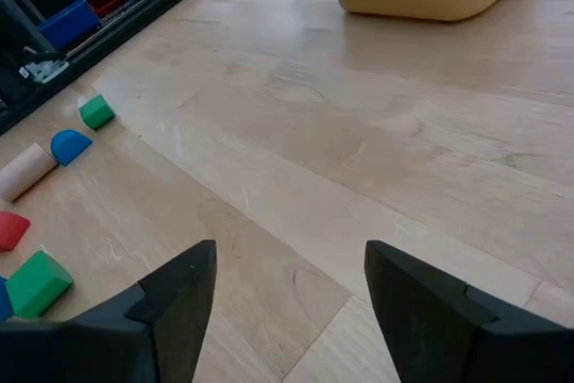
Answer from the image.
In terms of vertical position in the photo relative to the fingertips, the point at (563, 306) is further down.
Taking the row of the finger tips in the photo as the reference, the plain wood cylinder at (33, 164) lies above it.
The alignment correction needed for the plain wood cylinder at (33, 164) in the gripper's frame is 23 cm to the left and 4 cm down.
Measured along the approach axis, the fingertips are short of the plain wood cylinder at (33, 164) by 23 cm.
